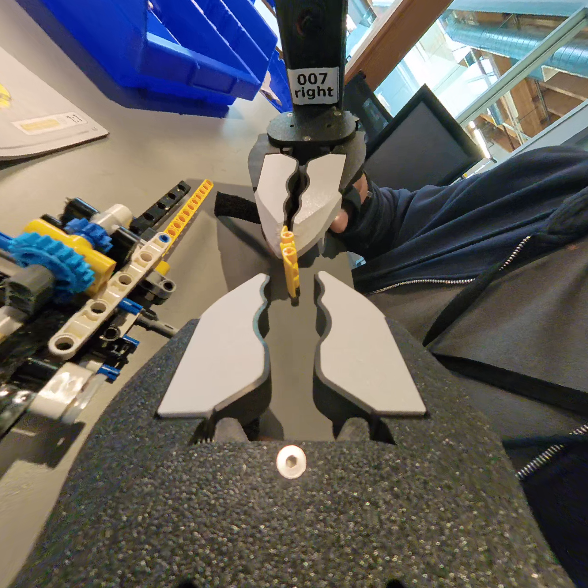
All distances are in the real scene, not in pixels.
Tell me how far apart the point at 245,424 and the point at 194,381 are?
20mm

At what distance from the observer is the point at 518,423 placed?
0.594 feet

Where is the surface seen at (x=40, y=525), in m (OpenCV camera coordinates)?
(-0.086, 0.079, 0.084)

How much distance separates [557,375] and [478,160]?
2.248 feet

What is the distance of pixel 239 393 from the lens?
0.220ft

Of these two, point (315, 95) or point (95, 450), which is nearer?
point (95, 450)

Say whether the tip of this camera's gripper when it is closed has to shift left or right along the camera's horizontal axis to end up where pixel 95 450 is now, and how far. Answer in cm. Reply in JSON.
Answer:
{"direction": "left", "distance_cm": 4.4}

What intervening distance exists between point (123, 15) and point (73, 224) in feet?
0.718

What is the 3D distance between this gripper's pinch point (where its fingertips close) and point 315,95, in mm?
166

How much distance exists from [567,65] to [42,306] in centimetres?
402.6

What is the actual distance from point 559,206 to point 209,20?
0.465 m

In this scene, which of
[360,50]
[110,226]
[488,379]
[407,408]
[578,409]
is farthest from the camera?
[360,50]

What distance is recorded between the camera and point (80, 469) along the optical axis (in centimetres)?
5.2

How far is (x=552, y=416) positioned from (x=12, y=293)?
294 mm

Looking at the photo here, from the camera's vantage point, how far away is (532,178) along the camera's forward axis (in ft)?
0.906

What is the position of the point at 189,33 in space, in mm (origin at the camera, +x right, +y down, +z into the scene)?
(-145, -360, 340)

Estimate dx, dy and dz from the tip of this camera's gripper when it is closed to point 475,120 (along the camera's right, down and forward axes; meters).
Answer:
(2.925, -2.777, 3.825)

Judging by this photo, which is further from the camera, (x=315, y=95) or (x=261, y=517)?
(x=315, y=95)

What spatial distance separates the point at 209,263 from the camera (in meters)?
0.192

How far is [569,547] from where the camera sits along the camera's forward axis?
5.79 inches

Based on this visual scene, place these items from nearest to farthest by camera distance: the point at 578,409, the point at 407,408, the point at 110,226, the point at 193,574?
the point at 193,574
the point at 407,408
the point at 110,226
the point at 578,409

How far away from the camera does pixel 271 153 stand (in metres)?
0.195

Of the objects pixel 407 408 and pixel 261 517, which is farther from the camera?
pixel 407 408

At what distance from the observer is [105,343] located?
0.344 ft

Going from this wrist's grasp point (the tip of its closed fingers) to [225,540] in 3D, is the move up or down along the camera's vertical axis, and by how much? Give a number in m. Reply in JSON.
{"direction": "down", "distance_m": 0.050}

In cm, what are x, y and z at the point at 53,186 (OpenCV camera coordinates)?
(-13.9, -6.2, 14.2)

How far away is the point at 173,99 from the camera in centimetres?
27.3
